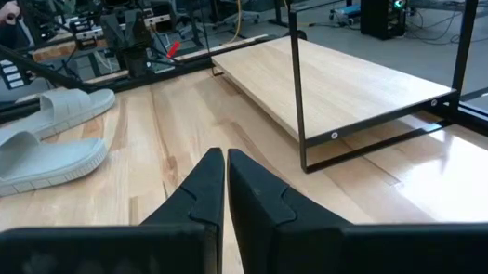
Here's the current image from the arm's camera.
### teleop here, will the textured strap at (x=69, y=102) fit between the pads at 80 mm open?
yep

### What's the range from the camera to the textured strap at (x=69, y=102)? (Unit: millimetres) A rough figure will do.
~586 mm

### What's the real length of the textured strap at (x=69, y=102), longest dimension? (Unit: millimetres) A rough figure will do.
~103 mm

